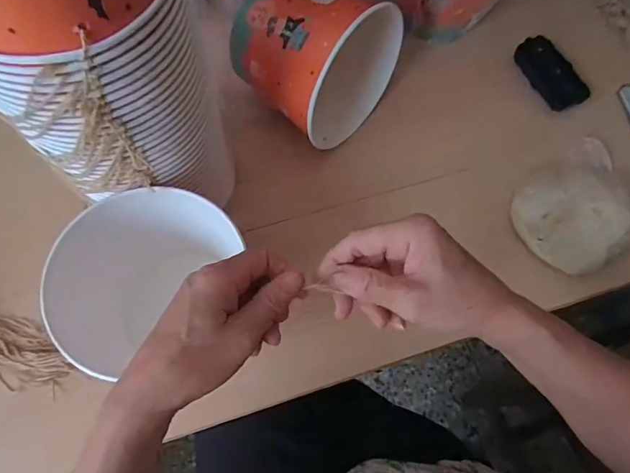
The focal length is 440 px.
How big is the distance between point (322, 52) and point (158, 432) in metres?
0.36

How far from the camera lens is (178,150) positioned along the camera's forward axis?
0.40 metres

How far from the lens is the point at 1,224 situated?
1.753 feet

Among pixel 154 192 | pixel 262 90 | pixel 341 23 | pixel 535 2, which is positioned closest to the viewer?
pixel 154 192

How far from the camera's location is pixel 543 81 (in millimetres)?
579

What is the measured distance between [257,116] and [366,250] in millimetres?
300

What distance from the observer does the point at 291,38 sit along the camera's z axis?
445mm

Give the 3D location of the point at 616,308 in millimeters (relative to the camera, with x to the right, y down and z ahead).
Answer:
(662, 160, 951)

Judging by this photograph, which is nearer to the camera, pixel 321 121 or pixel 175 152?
pixel 175 152

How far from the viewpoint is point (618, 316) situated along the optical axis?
3.137 ft

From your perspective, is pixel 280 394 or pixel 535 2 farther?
pixel 535 2

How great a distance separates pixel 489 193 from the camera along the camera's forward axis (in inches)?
21.25

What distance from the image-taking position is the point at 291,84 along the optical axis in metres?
0.46

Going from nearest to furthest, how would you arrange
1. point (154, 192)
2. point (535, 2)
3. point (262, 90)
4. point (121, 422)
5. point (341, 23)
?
point (121, 422) < point (154, 192) < point (341, 23) < point (262, 90) < point (535, 2)

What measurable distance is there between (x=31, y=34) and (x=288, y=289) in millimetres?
206

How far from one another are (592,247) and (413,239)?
29.2cm

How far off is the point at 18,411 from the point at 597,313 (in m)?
1.08

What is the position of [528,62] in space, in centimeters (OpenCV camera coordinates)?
(28.3, -22.9, 58.8)

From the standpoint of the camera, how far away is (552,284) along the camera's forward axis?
1.699 ft

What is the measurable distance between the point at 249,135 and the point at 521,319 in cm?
37.8

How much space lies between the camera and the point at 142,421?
0.804ft

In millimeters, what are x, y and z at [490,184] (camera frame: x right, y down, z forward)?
(216, -63, 540)

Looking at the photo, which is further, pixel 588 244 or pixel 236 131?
pixel 236 131
